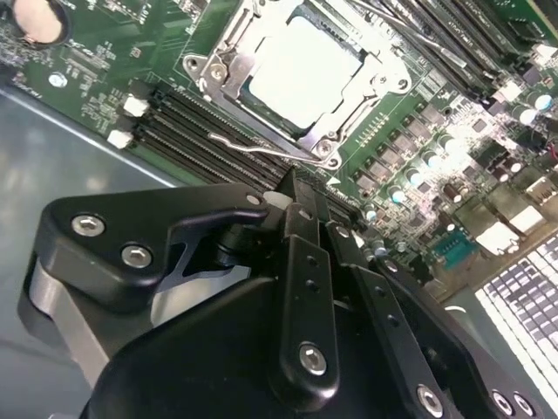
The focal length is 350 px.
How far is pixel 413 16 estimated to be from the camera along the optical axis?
16.5 centimetres

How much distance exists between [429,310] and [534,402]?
0.032 m

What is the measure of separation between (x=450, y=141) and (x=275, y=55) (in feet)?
0.356

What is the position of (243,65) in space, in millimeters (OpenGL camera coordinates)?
(-17, 70, -170)

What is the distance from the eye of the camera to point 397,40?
6.74 inches

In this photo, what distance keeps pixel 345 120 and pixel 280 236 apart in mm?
101

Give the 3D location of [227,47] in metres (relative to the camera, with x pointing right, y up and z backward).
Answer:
(-0.024, 0.077, -0.166)

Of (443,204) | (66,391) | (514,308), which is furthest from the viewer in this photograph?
(66,391)

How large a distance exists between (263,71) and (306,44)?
0.079 feet

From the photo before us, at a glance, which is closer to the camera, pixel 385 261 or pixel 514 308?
pixel 385 261

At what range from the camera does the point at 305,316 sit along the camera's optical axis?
0.242ft

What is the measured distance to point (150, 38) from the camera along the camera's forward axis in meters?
0.168

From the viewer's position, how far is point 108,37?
0.167m

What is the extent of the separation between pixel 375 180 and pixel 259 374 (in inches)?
6.65

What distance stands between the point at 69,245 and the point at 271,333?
1.73 inches

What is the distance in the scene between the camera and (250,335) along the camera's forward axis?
72 mm

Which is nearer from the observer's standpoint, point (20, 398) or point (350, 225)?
point (350, 225)

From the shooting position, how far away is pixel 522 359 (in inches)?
7.03

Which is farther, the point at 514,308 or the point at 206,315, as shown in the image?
the point at 514,308

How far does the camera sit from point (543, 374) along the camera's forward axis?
0.557 feet

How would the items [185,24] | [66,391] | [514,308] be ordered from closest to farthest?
1. [185,24]
2. [514,308]
3. [66,391]

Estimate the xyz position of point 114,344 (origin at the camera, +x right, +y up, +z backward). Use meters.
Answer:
(-0.031, -0.026, -0.065)

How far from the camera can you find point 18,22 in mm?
158
